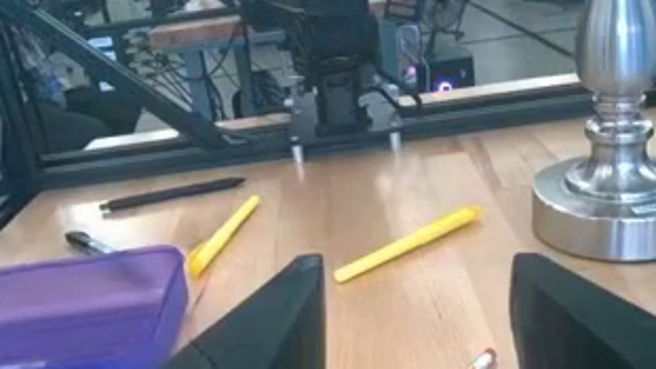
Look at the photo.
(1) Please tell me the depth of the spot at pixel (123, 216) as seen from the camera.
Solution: roughly 66.6 centimetres
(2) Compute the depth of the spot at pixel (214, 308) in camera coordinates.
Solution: roughly 47.0 centimetres
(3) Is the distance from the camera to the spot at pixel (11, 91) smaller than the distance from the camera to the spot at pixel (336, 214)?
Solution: no
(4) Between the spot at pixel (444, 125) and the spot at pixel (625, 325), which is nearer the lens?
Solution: the spot at pixel (625, 325)
